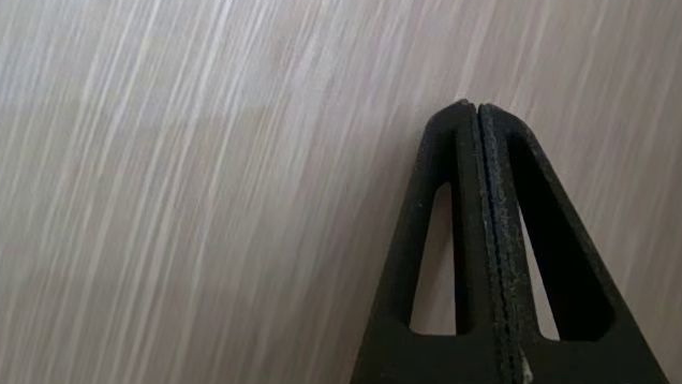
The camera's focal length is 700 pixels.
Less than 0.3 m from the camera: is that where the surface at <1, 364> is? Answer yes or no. yes
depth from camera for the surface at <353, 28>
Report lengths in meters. Somewhere near 0.142 m.
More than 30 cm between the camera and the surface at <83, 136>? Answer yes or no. no
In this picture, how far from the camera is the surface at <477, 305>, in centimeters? About 8.9 cm.
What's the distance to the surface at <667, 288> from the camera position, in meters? Somewhere near 0.170 m.
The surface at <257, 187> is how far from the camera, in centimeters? It's about 14.3 cm away.
